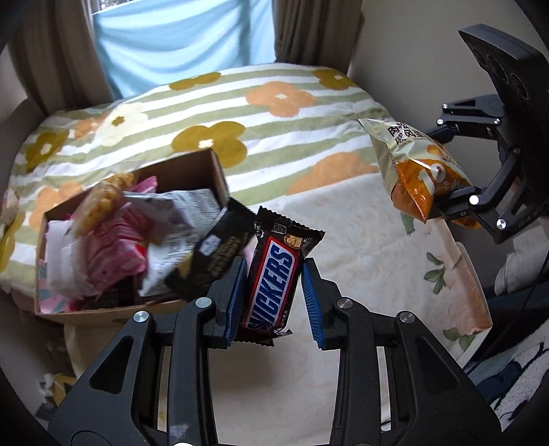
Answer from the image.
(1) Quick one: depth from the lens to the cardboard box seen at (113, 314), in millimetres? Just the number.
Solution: 144
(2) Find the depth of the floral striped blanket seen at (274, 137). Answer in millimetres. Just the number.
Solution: 701
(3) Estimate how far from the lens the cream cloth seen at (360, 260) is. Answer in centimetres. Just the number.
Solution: 29.3
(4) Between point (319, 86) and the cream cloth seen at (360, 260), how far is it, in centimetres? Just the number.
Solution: 93.9
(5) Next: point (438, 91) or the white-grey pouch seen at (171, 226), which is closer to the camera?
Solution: white-grey pouch seen at (171, 226)
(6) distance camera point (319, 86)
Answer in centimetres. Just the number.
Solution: 91.8
